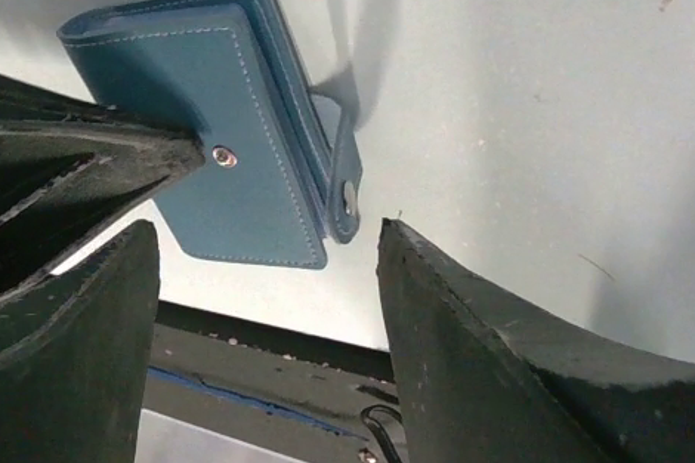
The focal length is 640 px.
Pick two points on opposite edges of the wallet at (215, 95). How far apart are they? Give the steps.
Real size ≈ 10.8 cm
Opposite edges: (160, 1), (315, 268)
Apparent size = √((315 − 160)² + (268 − 1)²) = 309 px
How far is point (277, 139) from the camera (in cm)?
19.9
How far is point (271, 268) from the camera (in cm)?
28.0
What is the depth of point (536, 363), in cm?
6.8
